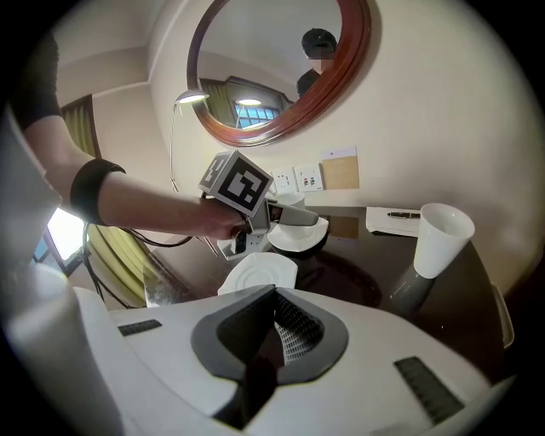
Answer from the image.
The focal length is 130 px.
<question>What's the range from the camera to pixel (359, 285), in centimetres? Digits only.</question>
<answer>16.3</answer>
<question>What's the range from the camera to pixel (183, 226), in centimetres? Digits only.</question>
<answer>14.7</answer>
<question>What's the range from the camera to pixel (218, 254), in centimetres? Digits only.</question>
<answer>34.7</answer>
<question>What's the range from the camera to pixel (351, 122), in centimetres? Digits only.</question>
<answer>24.9</answer>
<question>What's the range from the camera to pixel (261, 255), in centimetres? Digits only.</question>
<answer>27.7</answer>
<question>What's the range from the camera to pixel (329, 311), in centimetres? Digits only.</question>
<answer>6.8</answer>
